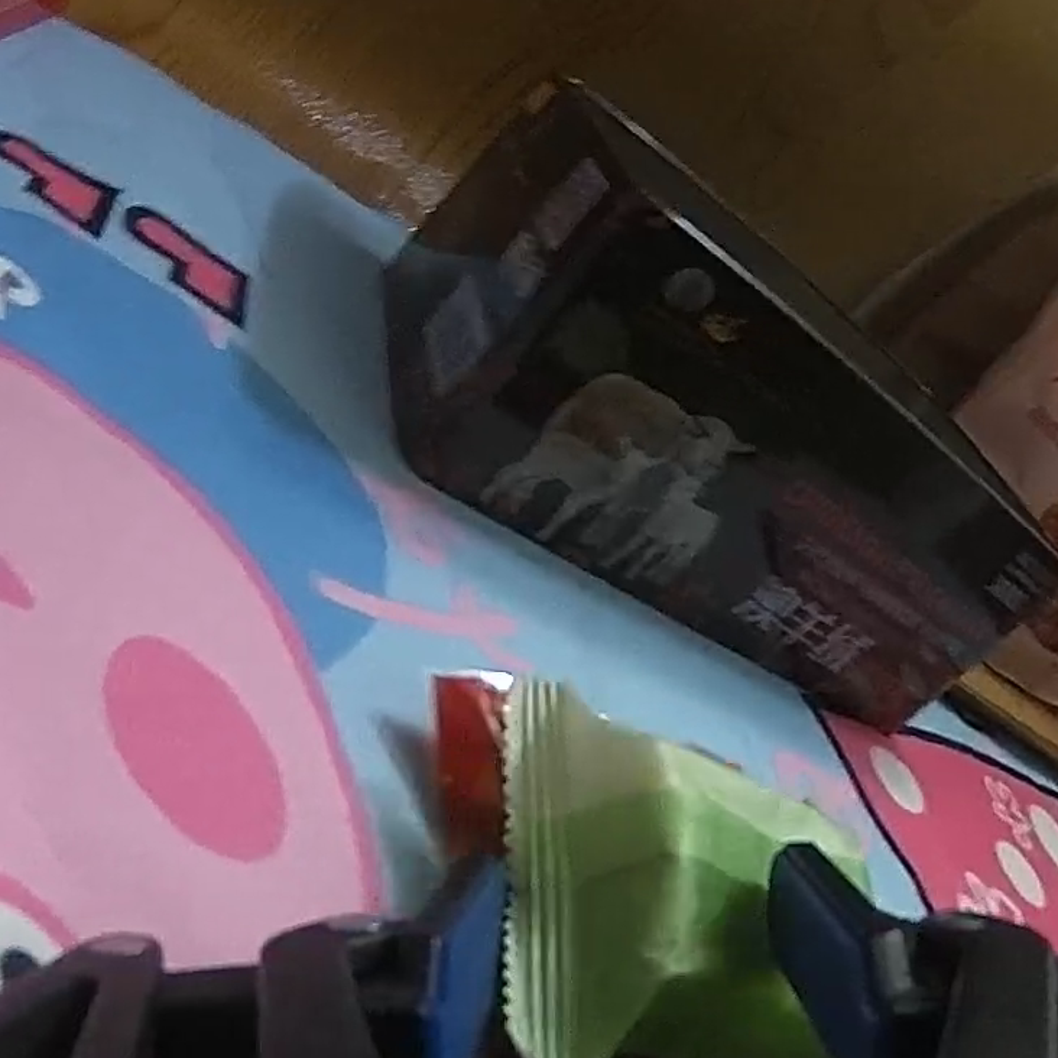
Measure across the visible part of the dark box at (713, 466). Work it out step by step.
Physical span ≈ 21.6 cm
Endpoints: (432, 214), (950, 679)
Span in pixels = √((950 - 432)² + (679 - 214)²) = 696 px
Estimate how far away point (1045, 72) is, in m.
0.384
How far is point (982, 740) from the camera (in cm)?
43.4
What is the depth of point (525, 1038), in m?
0.132
